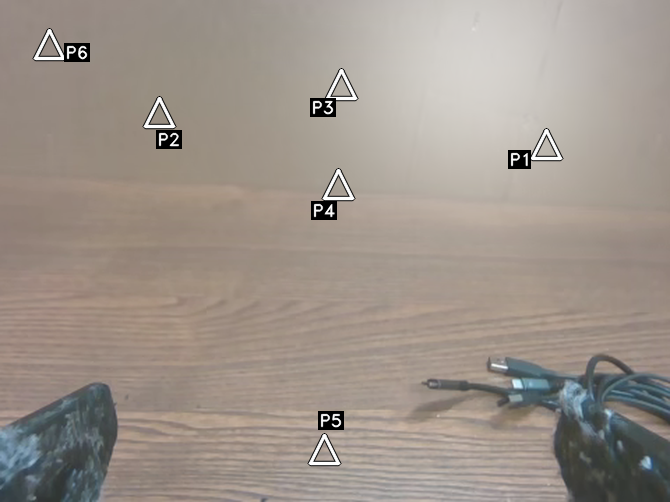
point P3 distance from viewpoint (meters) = 0.541
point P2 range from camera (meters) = 0.539
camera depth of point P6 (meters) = 0.498
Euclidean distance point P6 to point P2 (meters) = 0.129
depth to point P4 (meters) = 0.601
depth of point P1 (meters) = 0.597
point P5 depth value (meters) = 0.274
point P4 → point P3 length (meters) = 0.127
